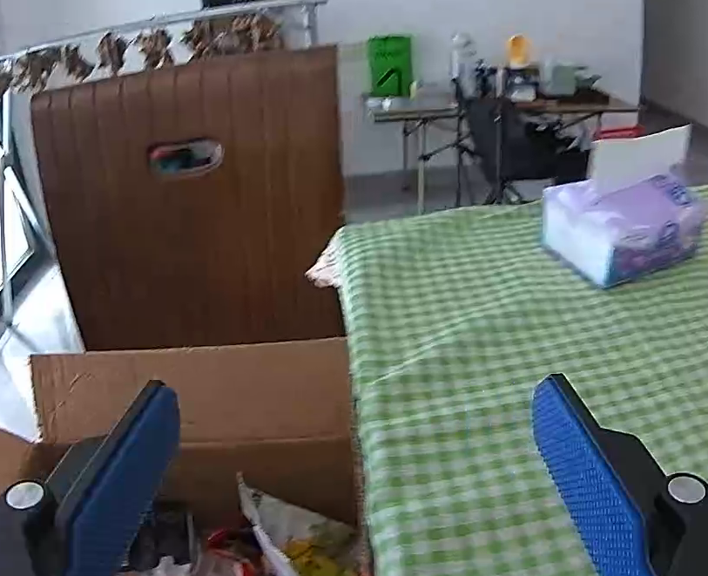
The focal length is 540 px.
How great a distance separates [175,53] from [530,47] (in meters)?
1.654

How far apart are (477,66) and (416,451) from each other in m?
2.272

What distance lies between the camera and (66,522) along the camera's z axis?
0.069 metres

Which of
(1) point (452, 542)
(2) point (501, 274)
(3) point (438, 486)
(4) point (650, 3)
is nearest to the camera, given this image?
(1) point (452, 542)

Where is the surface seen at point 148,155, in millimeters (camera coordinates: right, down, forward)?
(-252, -158, 609)

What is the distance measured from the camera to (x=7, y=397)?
1.458 metres

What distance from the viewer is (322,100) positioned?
608 millimetres

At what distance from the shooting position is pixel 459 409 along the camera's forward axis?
32.9cm

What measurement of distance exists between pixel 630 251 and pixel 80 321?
0.645 m

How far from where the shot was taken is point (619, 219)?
0.412 m

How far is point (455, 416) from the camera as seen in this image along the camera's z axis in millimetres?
325

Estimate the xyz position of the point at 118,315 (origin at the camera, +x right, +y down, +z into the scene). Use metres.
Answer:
(-0.308, 0.041, 0.659)

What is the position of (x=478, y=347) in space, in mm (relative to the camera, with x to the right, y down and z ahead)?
(89, 43, 380)

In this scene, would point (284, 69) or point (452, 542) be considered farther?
point (284, 69)

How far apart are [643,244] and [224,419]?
15.13 inches

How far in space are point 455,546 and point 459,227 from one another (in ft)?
1.164

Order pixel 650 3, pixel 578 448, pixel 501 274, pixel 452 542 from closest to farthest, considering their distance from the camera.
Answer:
pixel 578 448
pixel 452 542
pixel 501 274
pixel 650 3

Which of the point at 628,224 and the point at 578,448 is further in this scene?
the point at 628,224

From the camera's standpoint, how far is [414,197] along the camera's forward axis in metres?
2.443

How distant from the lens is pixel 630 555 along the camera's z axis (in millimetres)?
69

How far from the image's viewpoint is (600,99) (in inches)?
81.76

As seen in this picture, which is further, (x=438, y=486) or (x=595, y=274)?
(x=595, y=274)

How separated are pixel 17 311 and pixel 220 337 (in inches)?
66.59
